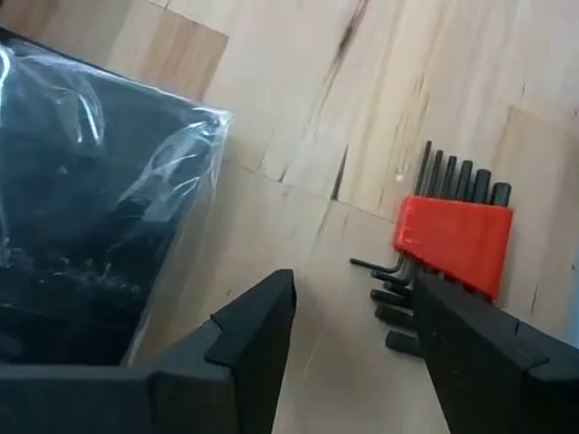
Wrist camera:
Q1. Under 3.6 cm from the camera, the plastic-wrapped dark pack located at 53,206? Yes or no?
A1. no

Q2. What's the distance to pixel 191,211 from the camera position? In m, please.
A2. 0.099 m

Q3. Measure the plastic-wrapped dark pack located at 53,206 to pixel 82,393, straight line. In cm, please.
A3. 6.3 cm

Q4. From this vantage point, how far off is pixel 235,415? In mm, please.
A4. 55 mm

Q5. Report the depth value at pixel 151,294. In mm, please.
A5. 90 mm

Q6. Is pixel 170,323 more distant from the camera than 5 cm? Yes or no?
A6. yes

